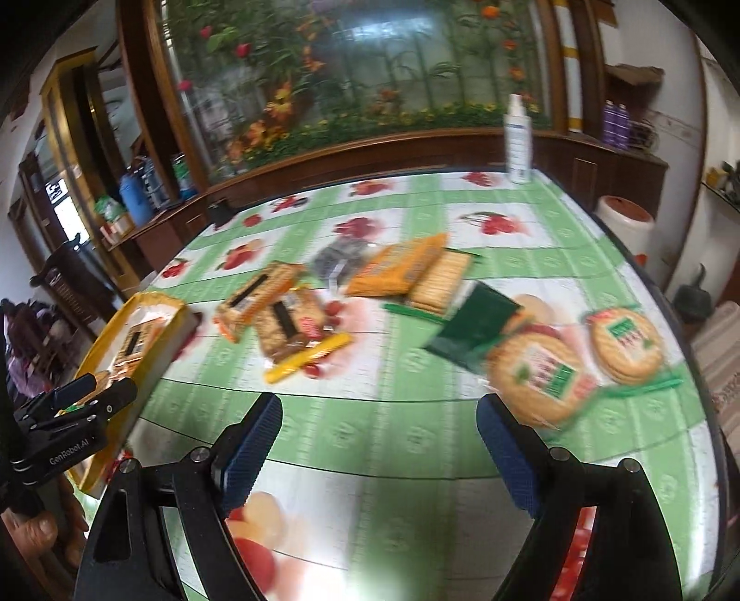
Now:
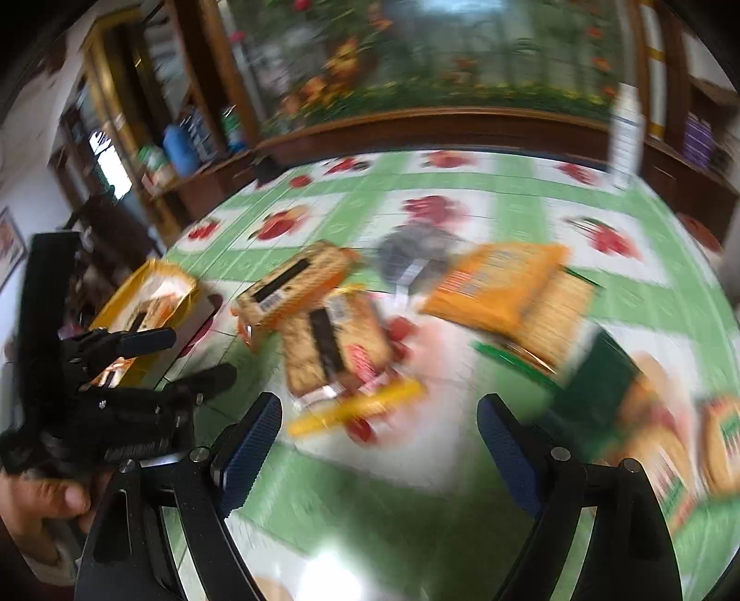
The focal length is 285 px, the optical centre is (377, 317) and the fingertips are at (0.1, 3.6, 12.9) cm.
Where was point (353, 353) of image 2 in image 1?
[303, 322]
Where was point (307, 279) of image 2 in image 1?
[268, 287]
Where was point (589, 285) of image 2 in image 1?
[469, 256]
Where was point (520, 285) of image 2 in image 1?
[407, 262]
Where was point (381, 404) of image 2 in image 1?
[324, 351]
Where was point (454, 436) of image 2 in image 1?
[376, 363]
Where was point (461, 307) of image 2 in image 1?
[371, 283]
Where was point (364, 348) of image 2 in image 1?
[310, 318]
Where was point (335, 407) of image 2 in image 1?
[294, 358]
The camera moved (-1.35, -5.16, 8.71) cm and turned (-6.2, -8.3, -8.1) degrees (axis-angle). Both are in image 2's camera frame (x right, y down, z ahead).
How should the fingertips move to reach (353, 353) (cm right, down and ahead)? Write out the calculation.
In image 1: (303, 322)
Lens distortion: small
Corrected for the turn = (303, 322) rotated by (6.2, 8.3, 8.1) degrees = (348, 284)
Shift in y = 284 − 353 = -69 px
Pixels from centre = 284 − 317 = -33 px
Depth = (focal length × move down − pixels from centre × move ahead) / shift = (285 × (-5.16) − (-33) × 8.71) / (-69) = (-1470.6 − (-287.43)) / (-69) = -1183.17 / (-69) = 17.1 cm
Right of the camera = (x − centre x) × depth / focal length = (353 − 377) × 17.1 / 285 = -1.4 cm
Down from the camera = (y − centre y) × depth / focal length = (353 − 317) × 17.1 / 285 = 2.2 cm
Offset = (right, down, depth) − fingertips = (-1.4, 2.2, 17.1) − (0.1, 3.6, 12.9) = (-1.5, -1.4, 4.2) cm
Is that point where the fingertips would close? no
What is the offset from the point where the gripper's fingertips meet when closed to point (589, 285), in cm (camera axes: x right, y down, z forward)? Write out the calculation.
In image 1: (469, 256)
Lens distortion: too large to triangulate
Depth by eye ≈ 16.6 cm
Right of the camera ≈ 15.6 cm
Down from the camera ≈ -2.4 cm
Offset = (right, down, depth) − fingertips = (15.6, -2.4, 16.6) − (0.1, 3.6, 12.9) = (15.5, -6.0, 3.7) cm
Is that point where the fingertips would close? no
